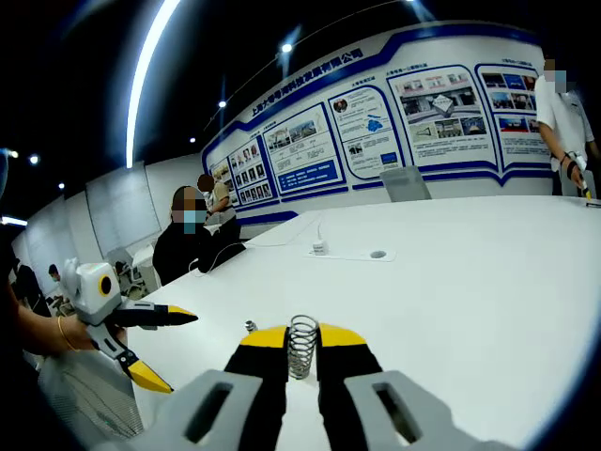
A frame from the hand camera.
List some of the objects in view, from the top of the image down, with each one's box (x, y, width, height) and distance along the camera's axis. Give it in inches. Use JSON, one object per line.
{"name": "gray office chair", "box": [380, 166, 52, 36], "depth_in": 51.1}
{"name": "white power adapter", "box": [313, 240, 16, 16], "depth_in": 21.9}

